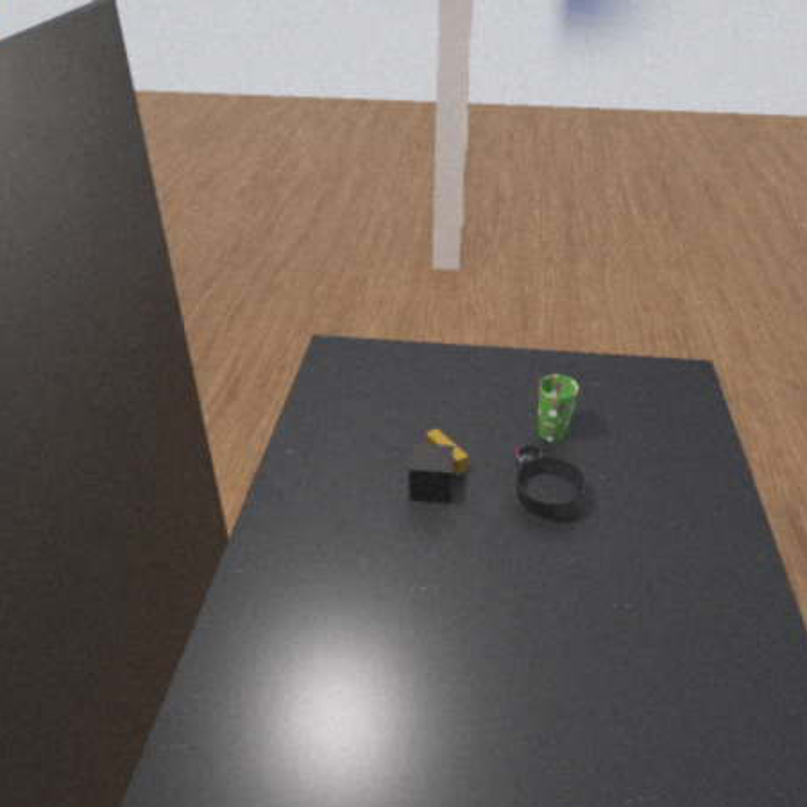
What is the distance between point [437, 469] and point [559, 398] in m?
0.21
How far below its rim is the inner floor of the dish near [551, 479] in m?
0.03
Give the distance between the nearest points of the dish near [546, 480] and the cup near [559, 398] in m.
0.07
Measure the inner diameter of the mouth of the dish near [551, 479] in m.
0.09
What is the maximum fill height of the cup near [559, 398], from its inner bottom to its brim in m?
0.08
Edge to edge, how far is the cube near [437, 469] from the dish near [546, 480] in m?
0.09
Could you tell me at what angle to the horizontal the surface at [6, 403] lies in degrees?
90
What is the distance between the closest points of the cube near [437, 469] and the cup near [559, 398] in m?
0.16
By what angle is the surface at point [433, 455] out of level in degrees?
0
